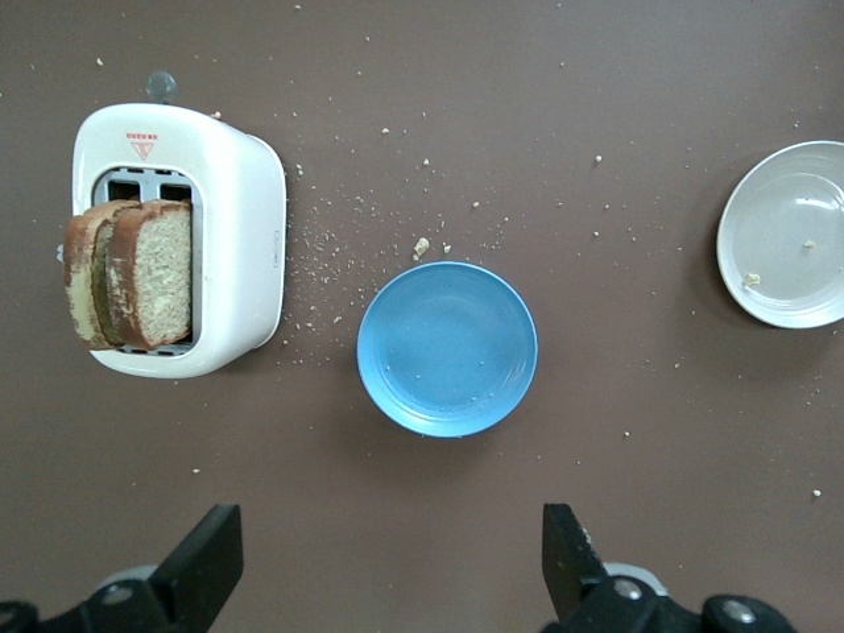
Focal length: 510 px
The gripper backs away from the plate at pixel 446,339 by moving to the left.
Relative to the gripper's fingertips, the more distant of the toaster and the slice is the toaster.
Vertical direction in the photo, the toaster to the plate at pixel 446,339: down.
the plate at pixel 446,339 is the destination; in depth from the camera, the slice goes farther
